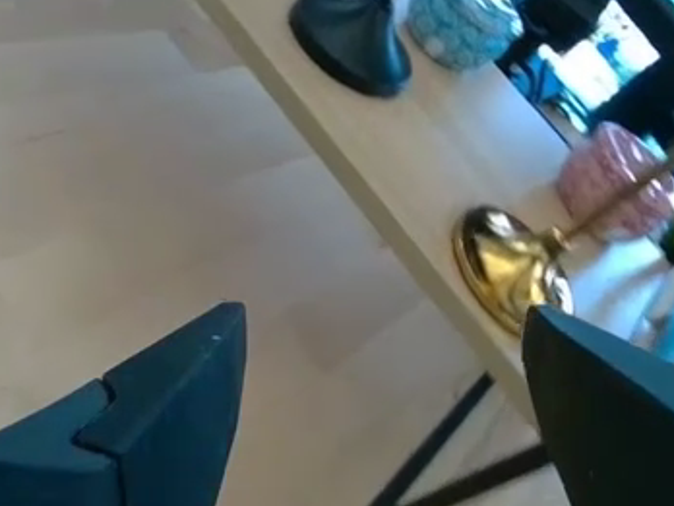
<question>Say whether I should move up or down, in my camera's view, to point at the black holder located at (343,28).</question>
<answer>up</answer>
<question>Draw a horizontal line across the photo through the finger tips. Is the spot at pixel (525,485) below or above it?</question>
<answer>below</answer>
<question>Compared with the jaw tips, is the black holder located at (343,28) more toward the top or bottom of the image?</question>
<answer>top</answer>
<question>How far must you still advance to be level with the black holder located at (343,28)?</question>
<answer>approx. 20.8 centimeters</answer>
